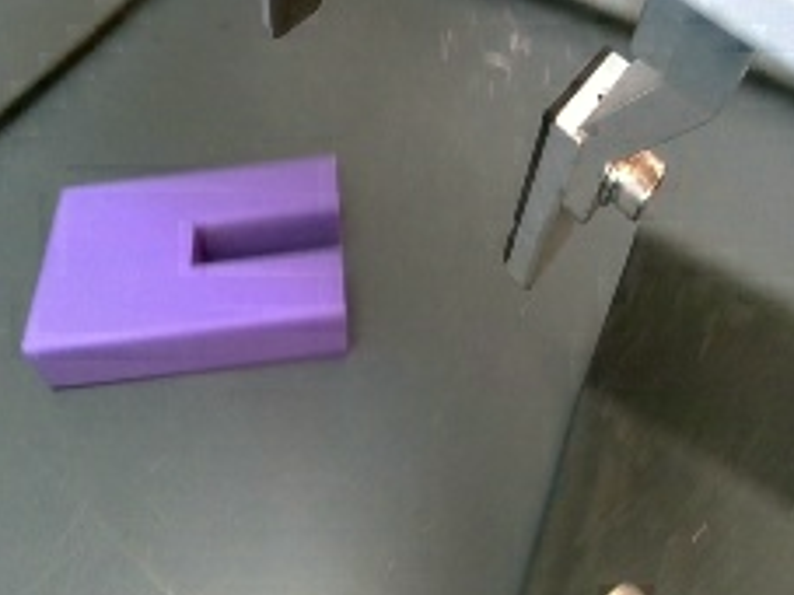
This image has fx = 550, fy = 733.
What is the maximum extent of the block, in cm?
Somewhere around 10.0 cm.

Checking: how far is the block from my camera right now, in cm?
About 17.8 cm.

